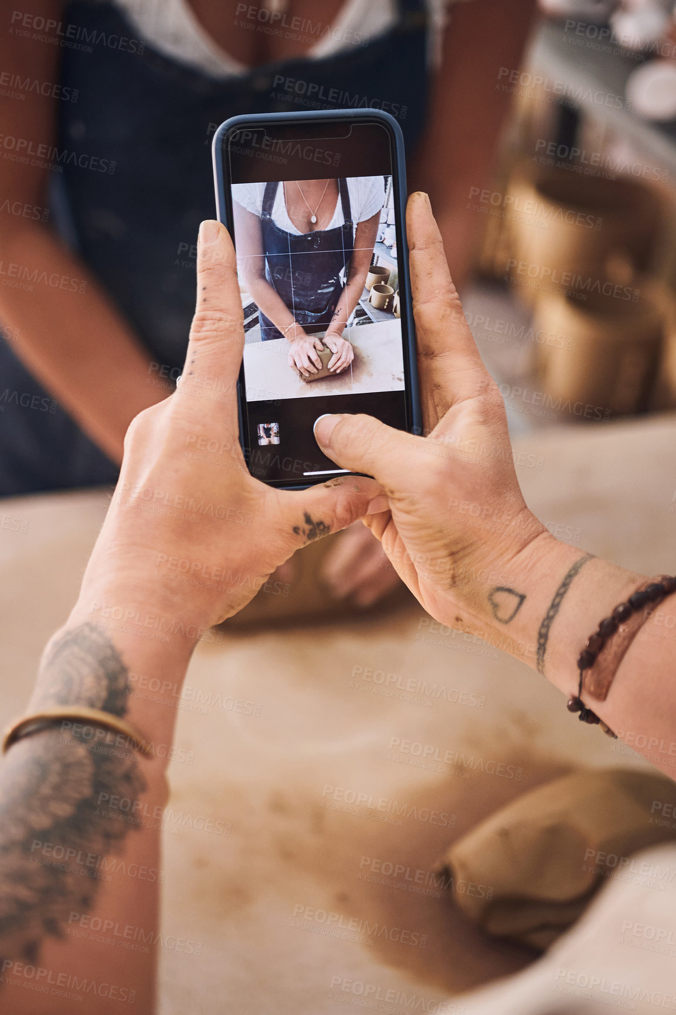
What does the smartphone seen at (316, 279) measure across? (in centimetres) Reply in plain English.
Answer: The smartphone seen at (316, 279) is approximately 6.6 cm in width.
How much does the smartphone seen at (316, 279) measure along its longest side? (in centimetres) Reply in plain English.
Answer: The estimated length of the smartphone seen at (316, 279) is 14.5 cm.
